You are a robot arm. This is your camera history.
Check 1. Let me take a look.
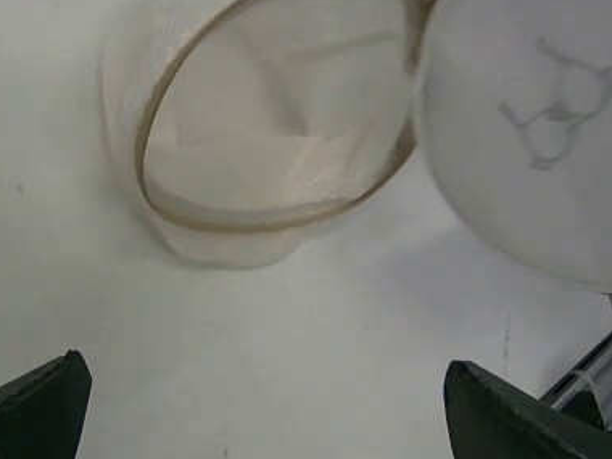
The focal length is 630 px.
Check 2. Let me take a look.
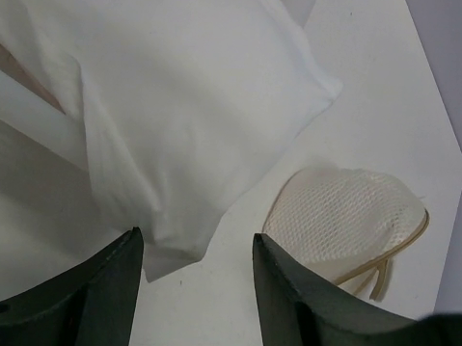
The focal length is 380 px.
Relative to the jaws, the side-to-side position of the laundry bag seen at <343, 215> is five inches right.
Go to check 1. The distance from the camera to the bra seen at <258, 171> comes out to fifteen inches.
